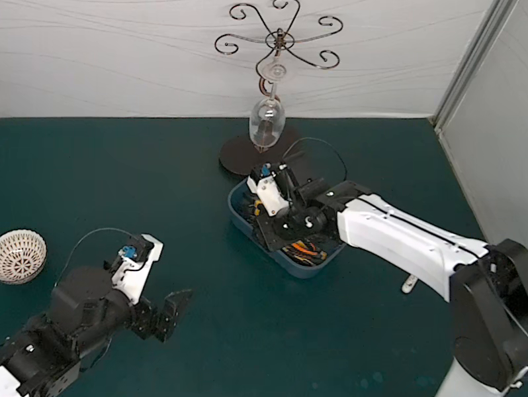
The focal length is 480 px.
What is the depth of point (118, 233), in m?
0.59
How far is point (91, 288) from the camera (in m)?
0.59
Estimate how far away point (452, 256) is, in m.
0.52
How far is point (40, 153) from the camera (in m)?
1.19
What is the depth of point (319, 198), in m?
0.68
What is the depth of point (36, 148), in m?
1.19
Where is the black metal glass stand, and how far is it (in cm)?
(240, 158), 115.2 cm
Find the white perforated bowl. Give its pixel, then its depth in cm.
(14, 256), 97.4 cm
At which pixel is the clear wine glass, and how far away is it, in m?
(267, 119), 0.964 m
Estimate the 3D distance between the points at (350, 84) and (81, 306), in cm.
90.4
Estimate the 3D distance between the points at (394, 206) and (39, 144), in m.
0.87
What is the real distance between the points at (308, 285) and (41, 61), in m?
0.78
